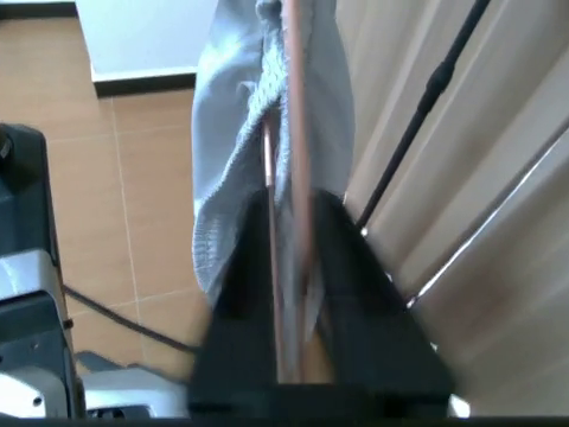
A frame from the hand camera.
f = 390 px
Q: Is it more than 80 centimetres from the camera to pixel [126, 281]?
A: yes
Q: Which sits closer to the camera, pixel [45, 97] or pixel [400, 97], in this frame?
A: pixel [400, 97]
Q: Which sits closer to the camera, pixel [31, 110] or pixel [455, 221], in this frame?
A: pixel [455, 221]
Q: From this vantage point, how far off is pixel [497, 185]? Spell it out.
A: seventy-five centimetres
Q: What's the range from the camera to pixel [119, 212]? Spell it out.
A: one hundred thirty-seven centimetres
